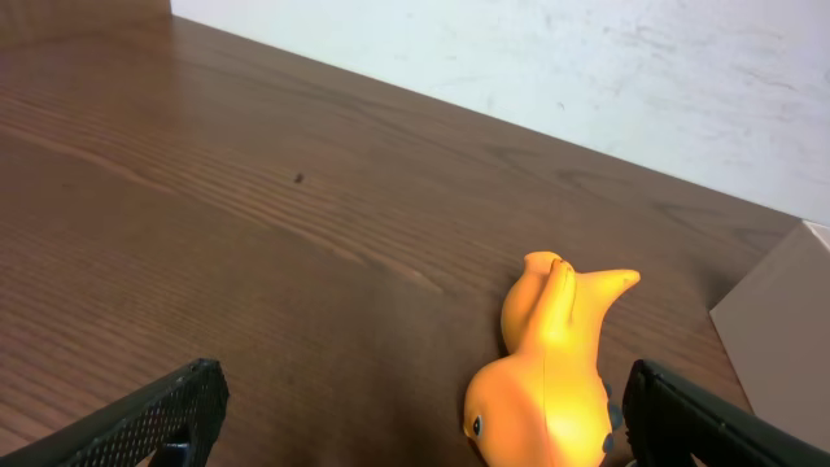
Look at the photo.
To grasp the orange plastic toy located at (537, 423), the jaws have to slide right.
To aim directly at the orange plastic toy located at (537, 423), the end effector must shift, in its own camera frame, down.
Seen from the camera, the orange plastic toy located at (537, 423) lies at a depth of 0.18 m.
